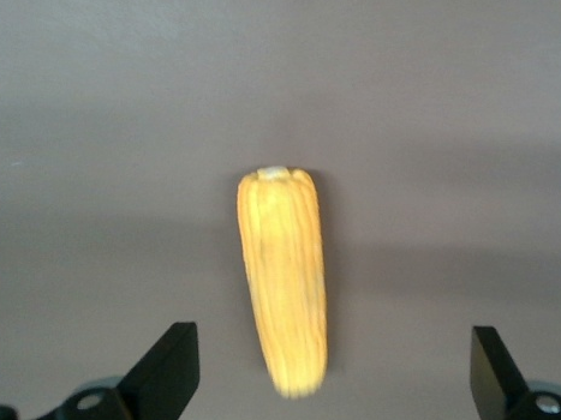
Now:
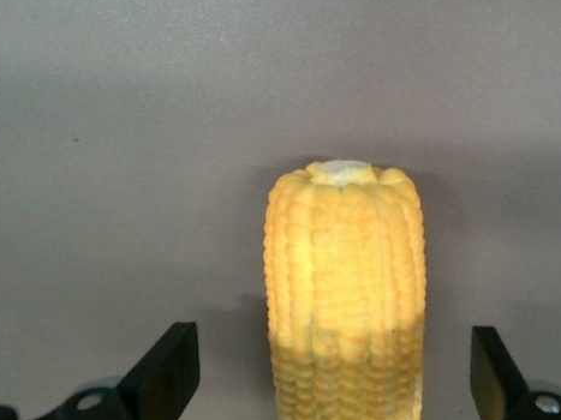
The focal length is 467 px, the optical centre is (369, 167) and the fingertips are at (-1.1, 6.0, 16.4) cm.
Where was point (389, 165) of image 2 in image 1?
[297, 166]
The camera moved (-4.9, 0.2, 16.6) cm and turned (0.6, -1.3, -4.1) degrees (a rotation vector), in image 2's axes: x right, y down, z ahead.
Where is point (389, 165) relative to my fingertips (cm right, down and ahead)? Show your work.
In image 1: (297, 166)
Lens distortion: small
Corrected for the turn = (297, 166) rotated by (-0.6, 1.3, 4.1) degrees = (308, 166)
Shift in x = 308 − 389 = -81 px
Pixels from centre = 308 − 369 = -61 px
Depth = (focal length × move right − pixels from centre × move ahead) / shift = (467 × (-4.9) − (-61) × 16.6) / (-81) = (-2288.3 − (-1012.6)) / (-81) = -1275.7 / (-81) = 15.7 cm
Right of the camera = (x − centre x) × depth / focal length = (389 − 369) × 15.7 / 467 = 0.7 cm
Down from the camera = (y − centre y) × depth / focal length = (165 − 167) × 15.7 / 467 = -0.1 cm
Offset = (right, down, depth) − fingertips = (0.7, -0.1, 15.7) − (-1.1, 6.0, 16.4) = (1.8, -6.1, -0.7) cm
If I closed now, would that point be between the fingertips? no
